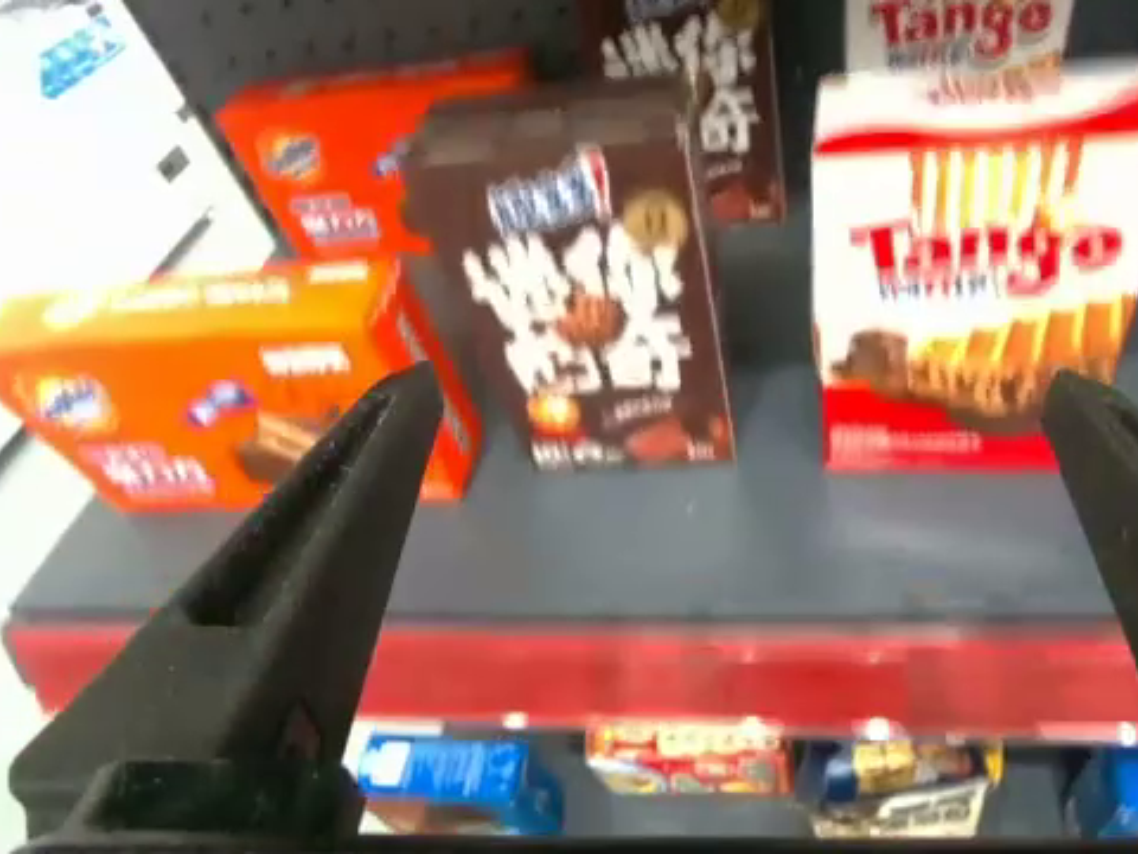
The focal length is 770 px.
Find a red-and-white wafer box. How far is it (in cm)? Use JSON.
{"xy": [994, 179], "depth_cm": 21.3}
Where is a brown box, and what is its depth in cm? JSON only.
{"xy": [551, 169], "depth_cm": 23.5}
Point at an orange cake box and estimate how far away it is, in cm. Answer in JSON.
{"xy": [183, 378], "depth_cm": 27.6}
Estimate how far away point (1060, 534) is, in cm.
26.6
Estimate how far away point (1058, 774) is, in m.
0.571
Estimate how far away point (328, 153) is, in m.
0.414
